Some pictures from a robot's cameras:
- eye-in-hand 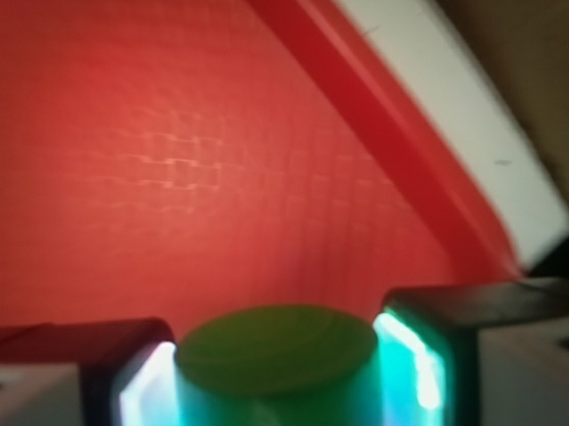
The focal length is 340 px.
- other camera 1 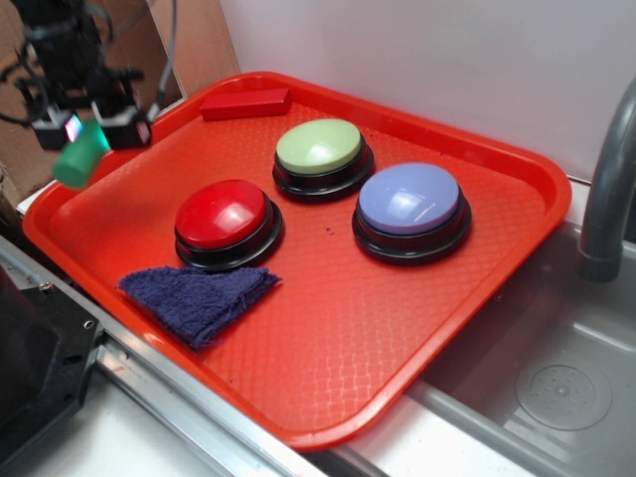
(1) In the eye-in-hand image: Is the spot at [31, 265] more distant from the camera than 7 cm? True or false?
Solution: true
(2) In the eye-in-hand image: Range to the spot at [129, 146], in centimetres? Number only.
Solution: 12.1
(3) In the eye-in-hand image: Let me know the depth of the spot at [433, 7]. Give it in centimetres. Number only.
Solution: 13.5
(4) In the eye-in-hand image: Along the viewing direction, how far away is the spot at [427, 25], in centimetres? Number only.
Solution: 13.5
